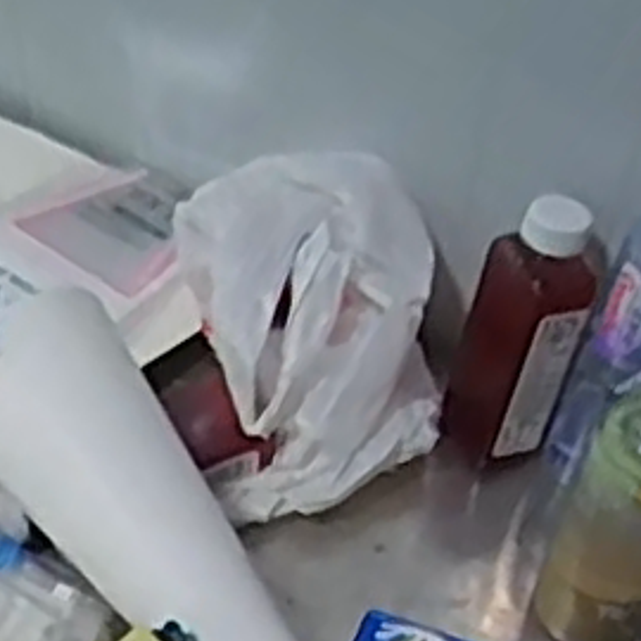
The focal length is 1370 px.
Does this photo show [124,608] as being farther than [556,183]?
No

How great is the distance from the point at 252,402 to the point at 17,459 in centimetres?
17.7

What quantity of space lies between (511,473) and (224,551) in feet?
0.88

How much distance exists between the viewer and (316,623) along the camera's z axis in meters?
0.90

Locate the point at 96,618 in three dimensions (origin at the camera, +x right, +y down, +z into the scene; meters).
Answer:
(-0.137, 0.182, 0.820)

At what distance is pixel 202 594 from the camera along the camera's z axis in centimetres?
78.4

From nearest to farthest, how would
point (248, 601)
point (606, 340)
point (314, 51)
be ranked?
point (248, 601) → point (606, 340) → point (314, 51)

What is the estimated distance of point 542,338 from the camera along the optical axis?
0.92 meters

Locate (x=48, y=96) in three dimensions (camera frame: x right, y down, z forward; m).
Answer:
(-0.251, -0.206, 1.271)

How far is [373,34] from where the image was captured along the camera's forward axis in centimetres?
97.9

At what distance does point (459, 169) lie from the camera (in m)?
1.11

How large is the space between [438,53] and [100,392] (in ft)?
1.13

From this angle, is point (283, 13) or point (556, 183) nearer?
point (283, 13)

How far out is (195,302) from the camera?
1005mm

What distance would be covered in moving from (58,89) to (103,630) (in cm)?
60.1

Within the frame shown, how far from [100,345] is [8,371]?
0.212 feet

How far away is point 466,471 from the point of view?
3.271 feet

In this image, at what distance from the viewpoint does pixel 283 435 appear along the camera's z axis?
0.92 metres

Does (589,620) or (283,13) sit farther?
(283,13)

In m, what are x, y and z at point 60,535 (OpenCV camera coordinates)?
(-0.156, 0.129, 0.810)

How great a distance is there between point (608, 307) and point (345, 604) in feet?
0.84

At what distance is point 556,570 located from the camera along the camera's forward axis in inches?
34.28

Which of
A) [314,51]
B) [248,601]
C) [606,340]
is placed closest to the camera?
[248,601]
